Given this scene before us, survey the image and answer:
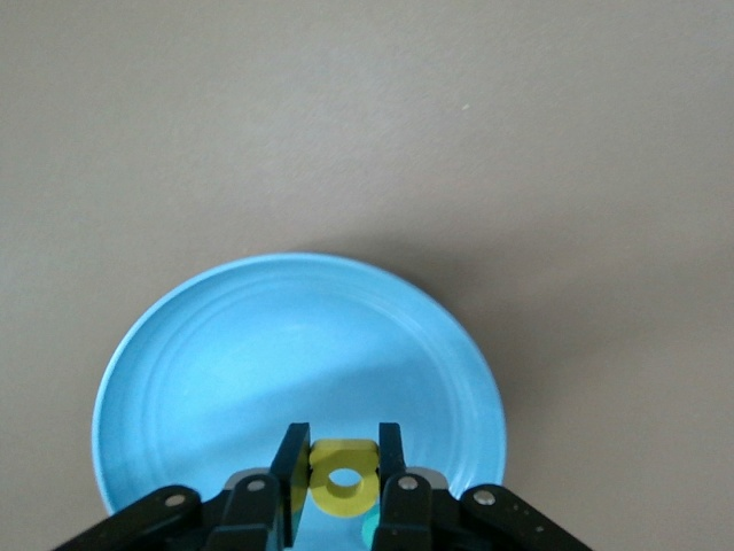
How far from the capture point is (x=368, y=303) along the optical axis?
0.216m

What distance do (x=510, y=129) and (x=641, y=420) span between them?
0.172m

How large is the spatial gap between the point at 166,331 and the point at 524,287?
17.8cm

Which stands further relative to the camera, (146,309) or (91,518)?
(91,518)

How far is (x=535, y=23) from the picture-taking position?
0.667ft

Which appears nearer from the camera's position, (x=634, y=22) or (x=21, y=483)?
(x=634, y=22)

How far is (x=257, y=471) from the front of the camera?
0.130 m

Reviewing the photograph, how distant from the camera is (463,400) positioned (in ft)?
0.731

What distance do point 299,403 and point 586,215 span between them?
0.173 m

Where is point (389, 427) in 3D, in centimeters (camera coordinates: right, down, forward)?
(0.7, 5.1, 15.5)

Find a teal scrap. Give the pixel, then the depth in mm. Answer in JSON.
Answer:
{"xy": [365, 527], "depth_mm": 239}

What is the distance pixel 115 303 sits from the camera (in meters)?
0.223

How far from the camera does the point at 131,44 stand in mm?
202

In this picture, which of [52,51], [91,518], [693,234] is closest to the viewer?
[52,51]

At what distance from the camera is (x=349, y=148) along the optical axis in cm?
21.2

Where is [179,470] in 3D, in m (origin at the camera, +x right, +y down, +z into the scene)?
(-0.101, 0.100, 0.232)

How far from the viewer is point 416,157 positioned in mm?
213

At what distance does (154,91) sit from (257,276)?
9.9 centimetres
